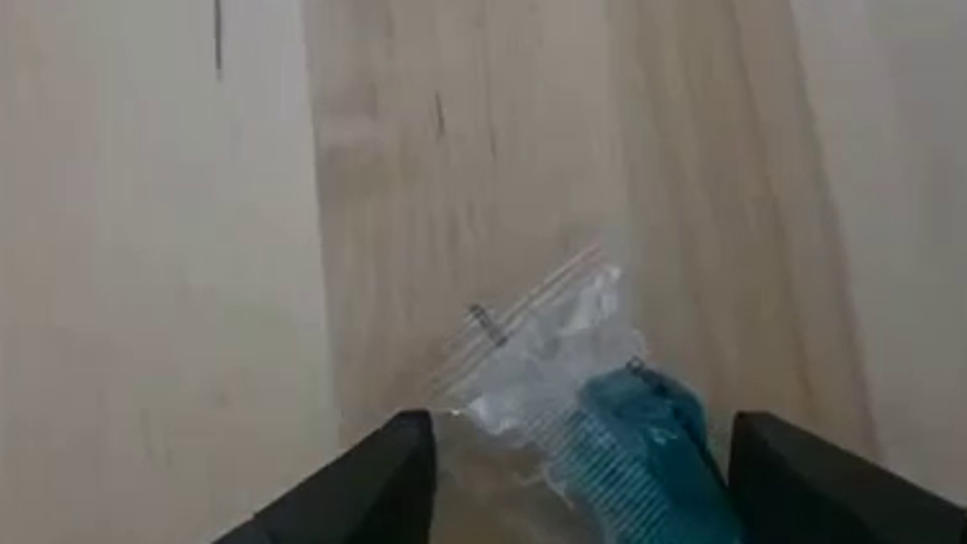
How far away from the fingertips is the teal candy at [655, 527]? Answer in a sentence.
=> From the end effector fingertips to the teal candy at [655, 527] it is 1.4cm.
